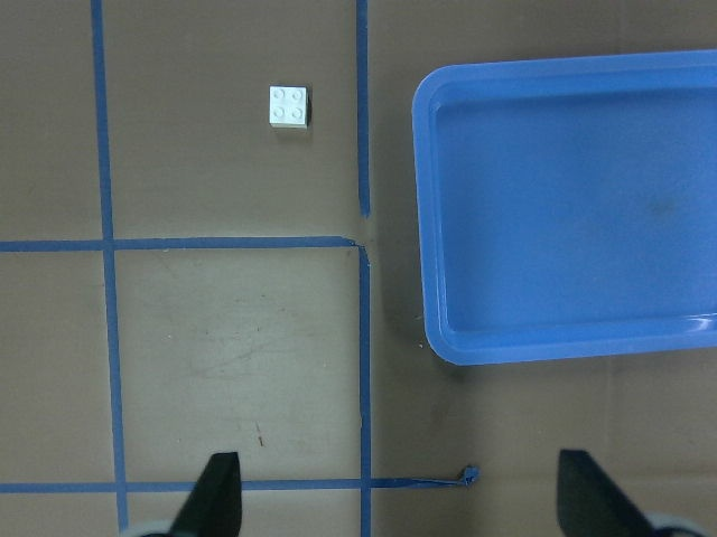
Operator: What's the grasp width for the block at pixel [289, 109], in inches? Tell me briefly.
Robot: A gripper closing on the block at pixel [289, 109] needs an opening of about 1.4 in.
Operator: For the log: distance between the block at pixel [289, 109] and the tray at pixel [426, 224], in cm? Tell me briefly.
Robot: Going straight from the block at pixel [289, 109] to the tray at pixel [426, 224] covers 16.3 cm.
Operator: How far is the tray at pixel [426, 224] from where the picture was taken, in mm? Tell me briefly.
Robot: The tray at pixel [426, 224] has a depth from the camera of 461 mm.
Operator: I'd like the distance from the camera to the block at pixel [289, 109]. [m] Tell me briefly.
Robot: In camera coordinates, the block at pixel [289, 109] has a depth of 0.473 m.
